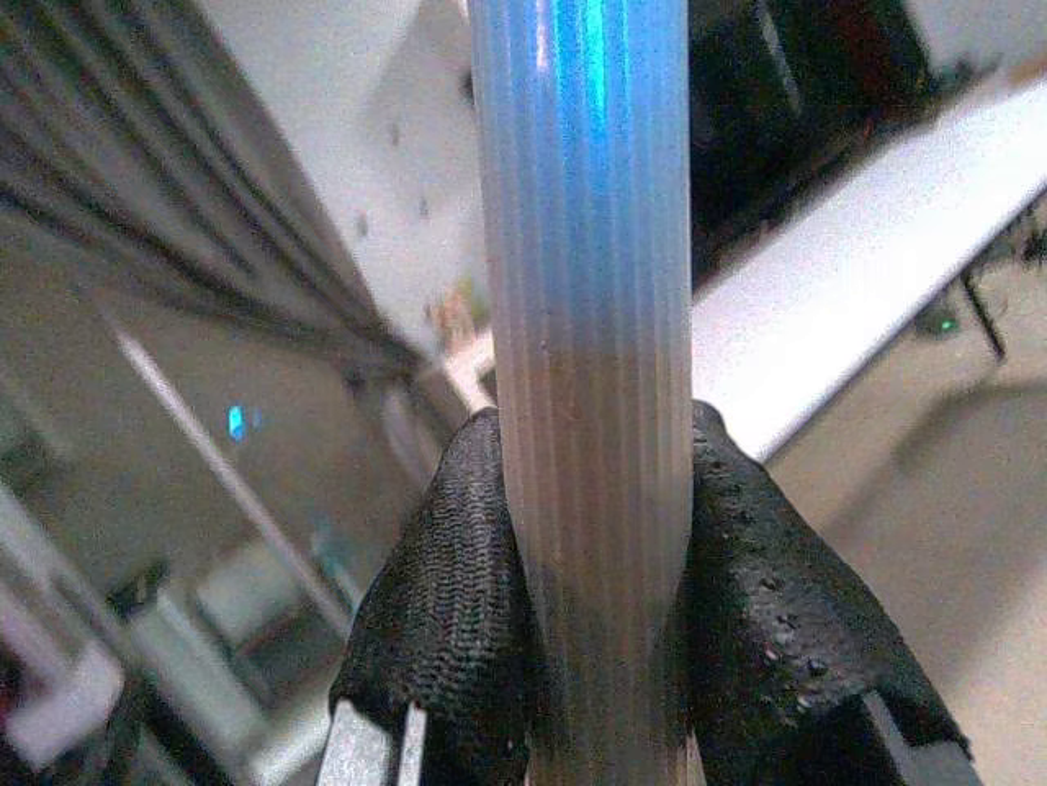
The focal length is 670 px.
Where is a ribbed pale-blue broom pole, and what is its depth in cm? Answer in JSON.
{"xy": [584, 328], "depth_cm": 6.1}
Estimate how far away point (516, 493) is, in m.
0.067
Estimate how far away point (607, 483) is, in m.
0.062
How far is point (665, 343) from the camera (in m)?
0.063
